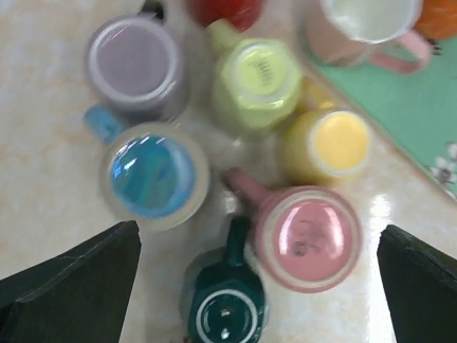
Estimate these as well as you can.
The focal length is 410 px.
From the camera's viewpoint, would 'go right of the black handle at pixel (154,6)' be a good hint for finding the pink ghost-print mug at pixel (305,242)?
yes
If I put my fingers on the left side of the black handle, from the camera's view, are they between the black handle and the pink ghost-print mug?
no
